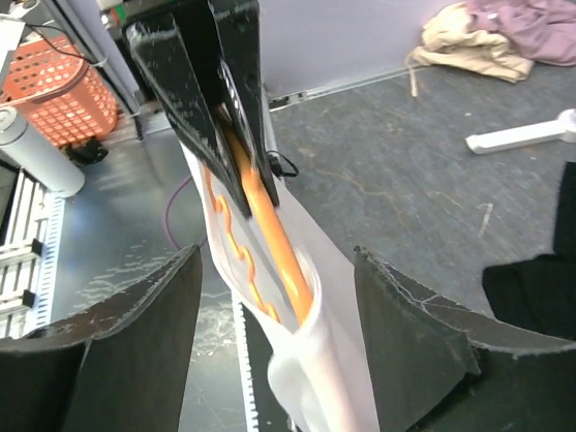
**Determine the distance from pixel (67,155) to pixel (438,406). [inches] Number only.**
37.4

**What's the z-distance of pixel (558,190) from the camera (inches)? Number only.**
26.5

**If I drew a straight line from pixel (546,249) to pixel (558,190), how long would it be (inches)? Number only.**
4.5

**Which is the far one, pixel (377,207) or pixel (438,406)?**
pixel (377,207)

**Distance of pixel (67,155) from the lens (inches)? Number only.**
33.8

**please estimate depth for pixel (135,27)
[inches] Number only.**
6.6

